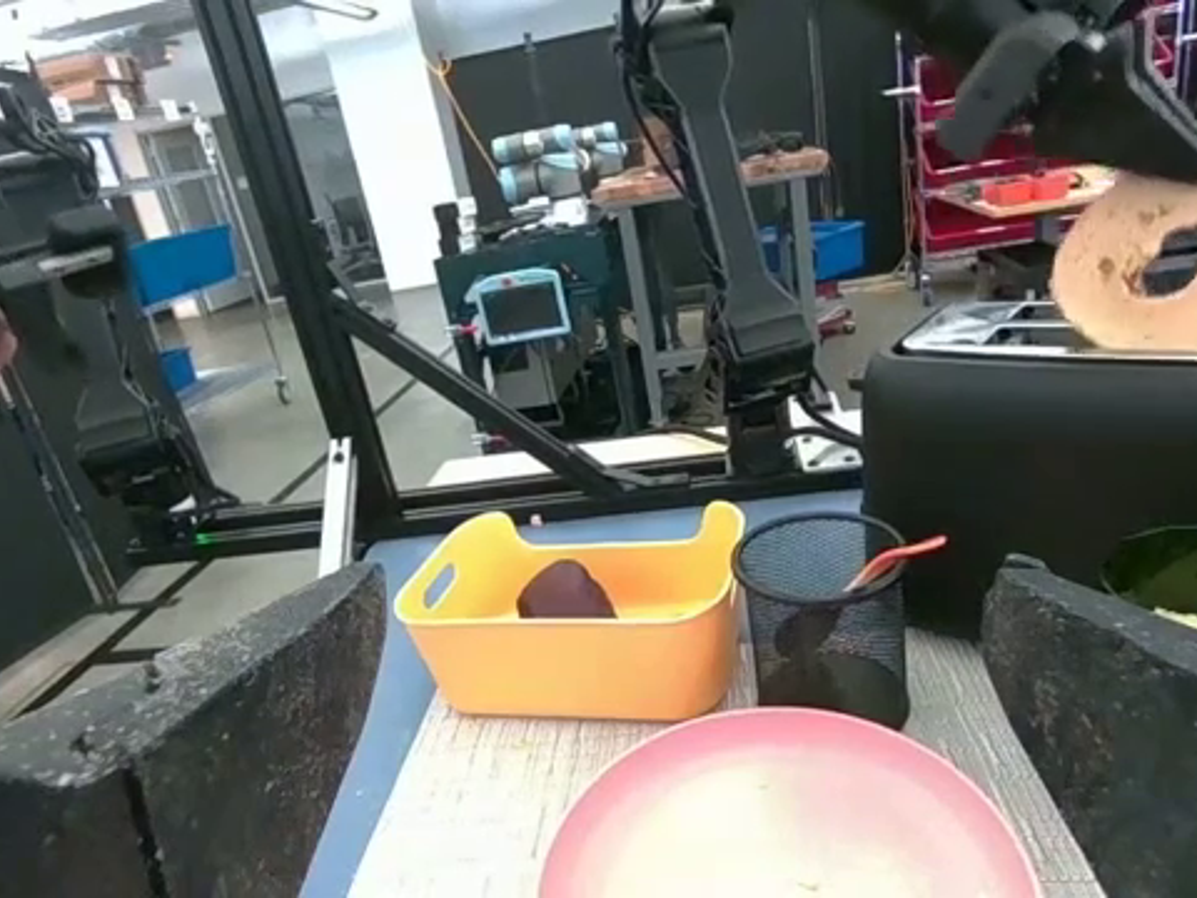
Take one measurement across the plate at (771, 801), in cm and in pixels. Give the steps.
True size ≈ 17.8 cm
Edges: (577, 803), (991, 803)
Size in pixels = 991 − 577 = 414 px
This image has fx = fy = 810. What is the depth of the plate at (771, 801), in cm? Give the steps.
Depth = focal length × true size / size in pixels = 810 × 17.8 / 414 = 34.8 cm
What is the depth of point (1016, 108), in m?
0.32
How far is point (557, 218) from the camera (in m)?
2.68
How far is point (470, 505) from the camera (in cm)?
76.1
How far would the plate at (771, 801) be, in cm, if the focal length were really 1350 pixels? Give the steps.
Depth = focal length × true size / size in pixels = 1350 × 17.8 / 414 = 58.0 cm
